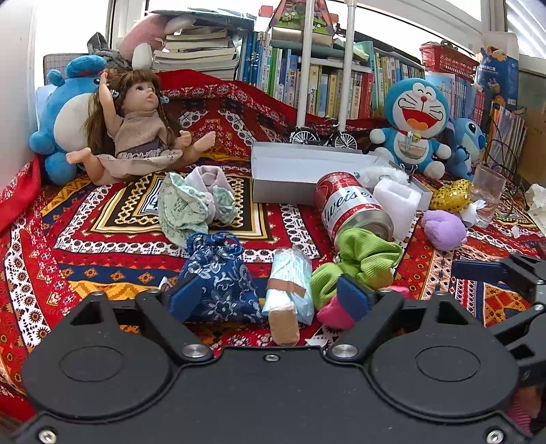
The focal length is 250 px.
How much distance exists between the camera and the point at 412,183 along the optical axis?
1.396 feet

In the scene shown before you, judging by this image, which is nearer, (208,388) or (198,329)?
(208,388)

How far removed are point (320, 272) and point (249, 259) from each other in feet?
0.277

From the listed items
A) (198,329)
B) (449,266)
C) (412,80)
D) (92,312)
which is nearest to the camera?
(92,312)

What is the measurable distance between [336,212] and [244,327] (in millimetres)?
143

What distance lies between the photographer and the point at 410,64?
1.962 ft

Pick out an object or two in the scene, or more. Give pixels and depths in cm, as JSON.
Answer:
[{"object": "blue floral drawstring pouch", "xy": [218, 283], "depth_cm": 18.3}, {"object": "crumpled green scrunchie", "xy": [362, 263], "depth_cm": 20.1}, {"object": "wrapped tissue pack", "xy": [290, 290], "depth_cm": 20.3}, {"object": "purple plush", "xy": [444, 230], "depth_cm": 27.8}]

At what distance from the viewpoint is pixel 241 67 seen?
52.2cm

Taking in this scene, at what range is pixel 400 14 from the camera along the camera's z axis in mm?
597

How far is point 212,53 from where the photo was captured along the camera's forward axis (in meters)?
0.471

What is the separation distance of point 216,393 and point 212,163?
0.471 m

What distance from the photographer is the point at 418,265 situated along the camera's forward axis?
259 millimetres

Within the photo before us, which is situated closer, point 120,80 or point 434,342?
point 434,342

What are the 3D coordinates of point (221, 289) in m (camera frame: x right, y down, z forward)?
(-0.037, 0.055, 0.182)

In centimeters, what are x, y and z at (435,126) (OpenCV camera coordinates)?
(39.7, -21.5, 49.6)

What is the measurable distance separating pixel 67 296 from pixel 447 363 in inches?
10.63

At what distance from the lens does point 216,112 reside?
537 millimetres

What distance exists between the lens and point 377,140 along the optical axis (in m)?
0.574
